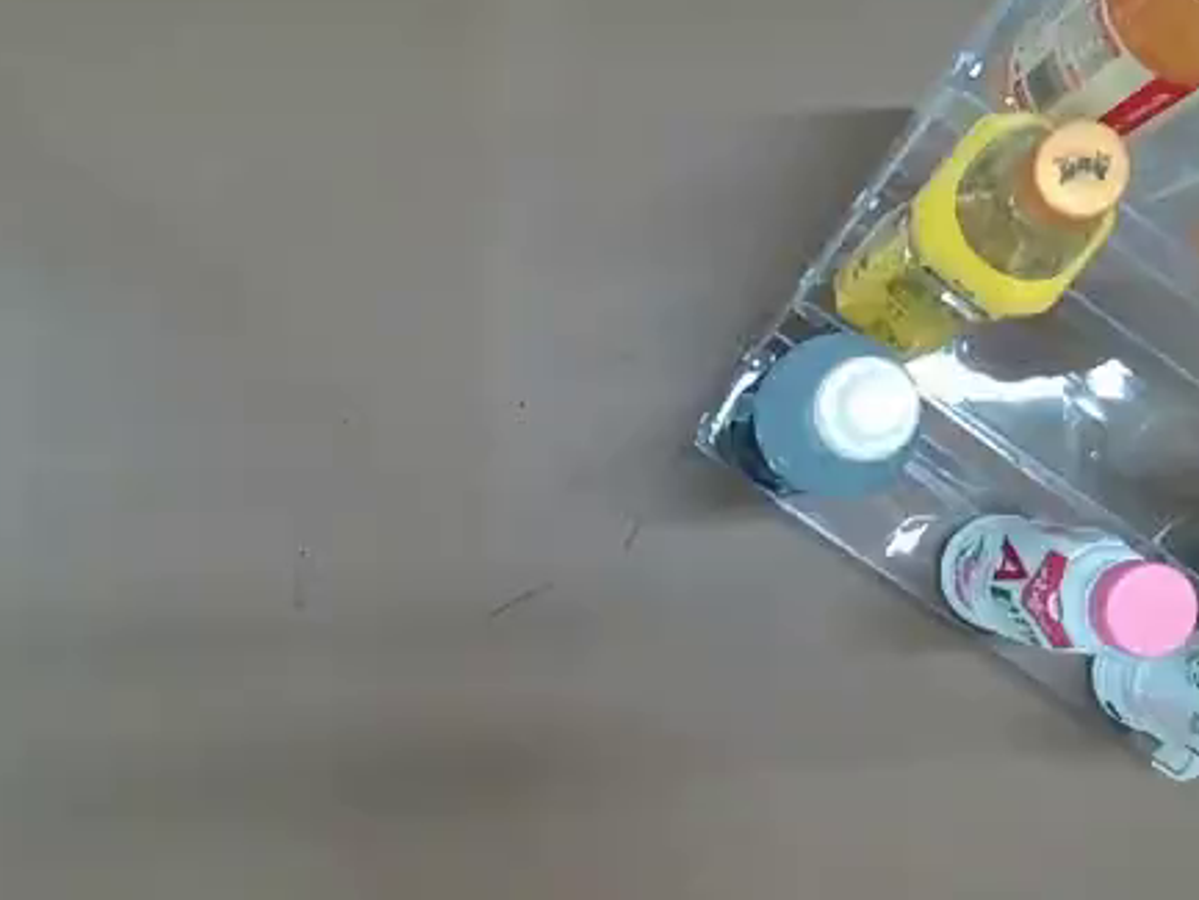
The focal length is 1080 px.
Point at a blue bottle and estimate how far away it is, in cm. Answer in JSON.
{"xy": [829, 419], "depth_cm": 40.6}
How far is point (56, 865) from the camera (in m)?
0.64
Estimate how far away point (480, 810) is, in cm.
64.1
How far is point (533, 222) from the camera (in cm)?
61.4
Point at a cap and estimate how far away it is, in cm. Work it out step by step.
Position in the image: (1145, 599)
Edge pixels: (1092, 601), (1194, 616)
Size in the image = √((1194 - 1092)² + (616 - 601)²) = 103 px
Physical size ≈ 4.0 cm
Distance from the camera = focal length × physical size / size in the image = 1080 × 4.0 / 103 = 41.9 cm
